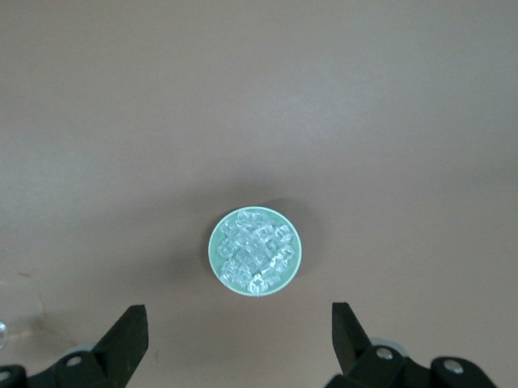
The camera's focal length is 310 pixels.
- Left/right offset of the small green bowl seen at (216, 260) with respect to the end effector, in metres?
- left 0.052m
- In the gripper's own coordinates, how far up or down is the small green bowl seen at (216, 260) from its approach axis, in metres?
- down 0.071m
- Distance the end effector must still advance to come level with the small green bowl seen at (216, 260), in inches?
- 11.5in
